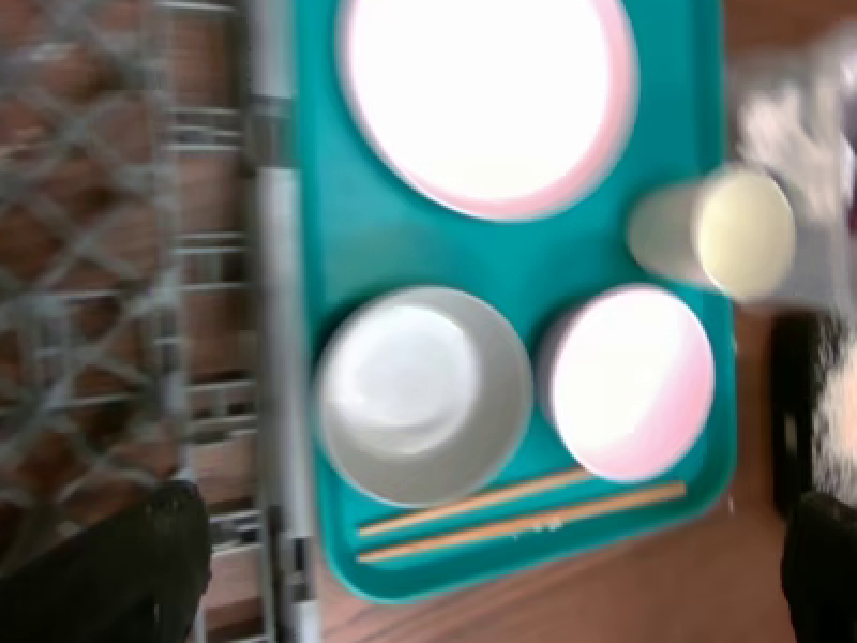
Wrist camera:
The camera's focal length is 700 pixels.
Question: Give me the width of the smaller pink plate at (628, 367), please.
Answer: Just about 11 centimeters.

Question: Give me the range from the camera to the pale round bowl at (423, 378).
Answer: Estimated at 42 centimeters.

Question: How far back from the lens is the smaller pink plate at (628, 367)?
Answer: It's 47 centimeters away.

